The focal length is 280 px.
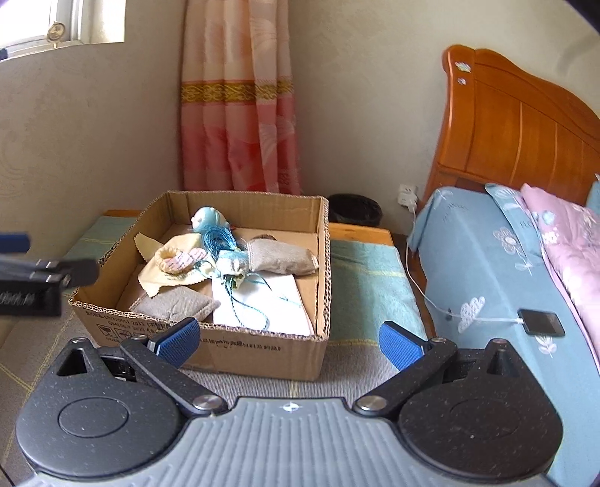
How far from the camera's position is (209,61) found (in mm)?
618

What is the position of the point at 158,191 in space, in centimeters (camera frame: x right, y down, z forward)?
(-37.3, -18.5, 70.8)

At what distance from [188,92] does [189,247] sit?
58.4 centimetres

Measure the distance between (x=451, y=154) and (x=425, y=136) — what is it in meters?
0.20

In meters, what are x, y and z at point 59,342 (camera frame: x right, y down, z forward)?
(-0.292, 0.108, 0.250)

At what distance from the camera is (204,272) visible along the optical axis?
1.070 feet

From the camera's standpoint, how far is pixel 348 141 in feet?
3.62

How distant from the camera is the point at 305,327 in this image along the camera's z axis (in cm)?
27.6

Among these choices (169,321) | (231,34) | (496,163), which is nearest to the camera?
(169,321)

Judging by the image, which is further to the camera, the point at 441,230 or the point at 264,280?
the point at 441,230

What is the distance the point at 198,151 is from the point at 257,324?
675mm

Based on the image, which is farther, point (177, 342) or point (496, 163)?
point (496, 163)

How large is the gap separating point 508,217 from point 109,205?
1.18m

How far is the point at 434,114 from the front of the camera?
0.96 m

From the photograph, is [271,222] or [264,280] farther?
[271,222]

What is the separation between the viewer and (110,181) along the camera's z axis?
49.2 centimetres

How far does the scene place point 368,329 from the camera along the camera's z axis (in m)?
0.31

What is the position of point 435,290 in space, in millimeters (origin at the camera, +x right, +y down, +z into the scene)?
(495, 113, 868)

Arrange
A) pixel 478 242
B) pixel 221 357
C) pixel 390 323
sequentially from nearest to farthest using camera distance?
1. pixel 390 323
2. pixel 221 357
3. pixel 478 242

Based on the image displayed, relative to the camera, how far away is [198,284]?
12.77 inches

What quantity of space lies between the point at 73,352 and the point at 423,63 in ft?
4.20

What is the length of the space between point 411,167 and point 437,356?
124.7cm

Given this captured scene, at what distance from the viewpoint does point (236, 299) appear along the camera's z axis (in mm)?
294
